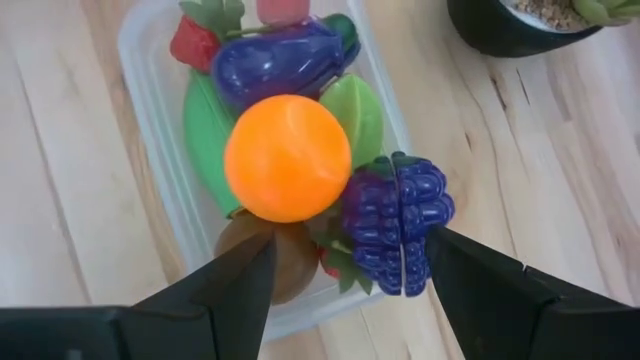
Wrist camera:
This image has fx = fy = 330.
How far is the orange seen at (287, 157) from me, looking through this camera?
It's about 11.8 cm away.
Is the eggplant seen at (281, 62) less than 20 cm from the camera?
yep
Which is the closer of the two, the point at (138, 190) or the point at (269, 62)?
The point at (269, 62), I think.
